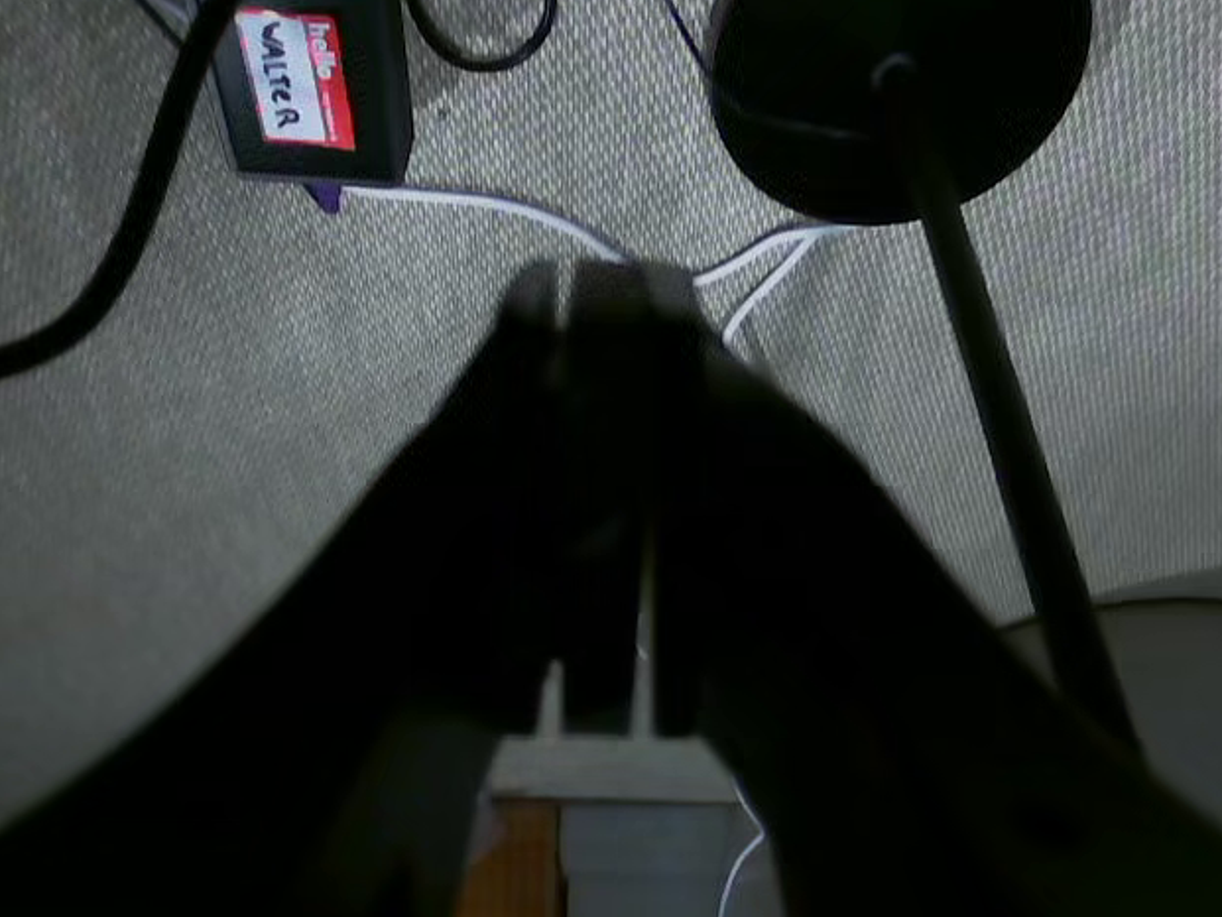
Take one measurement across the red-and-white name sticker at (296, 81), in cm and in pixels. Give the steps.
Actual span ≈ 6.7 cm
Endpoints: (285, 12), (306, 144)
Span in the image = sqrt((306 - 285)^2 + (144 - 12)^2) = 134 px
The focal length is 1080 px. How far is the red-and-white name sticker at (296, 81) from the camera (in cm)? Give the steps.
Distance = focal length * actual span / span in the image = 1080 * 6.7 / 134 = 54.0 cm
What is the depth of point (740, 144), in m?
0.644
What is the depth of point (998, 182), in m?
0.666
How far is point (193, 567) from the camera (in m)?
1.035
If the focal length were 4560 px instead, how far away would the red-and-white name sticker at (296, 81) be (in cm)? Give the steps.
Distance = focal length * actual span / span in the image = 4560 * 6.7 / 134 = 228.0 cm
